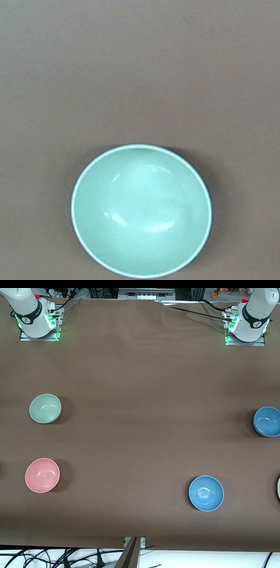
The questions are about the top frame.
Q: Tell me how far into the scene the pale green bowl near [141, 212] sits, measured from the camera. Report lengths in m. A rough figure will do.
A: It's about 0.58 metres away.
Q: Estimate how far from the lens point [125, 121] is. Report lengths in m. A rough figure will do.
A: 0.57 metres.
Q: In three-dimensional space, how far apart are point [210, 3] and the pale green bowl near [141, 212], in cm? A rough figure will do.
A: They're about 23 centimetres apart.
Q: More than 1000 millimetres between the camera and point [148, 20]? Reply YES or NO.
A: NO
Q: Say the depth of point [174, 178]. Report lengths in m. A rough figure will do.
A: I'd say 0.56 metres.
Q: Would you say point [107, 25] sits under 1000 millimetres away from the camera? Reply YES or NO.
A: YES
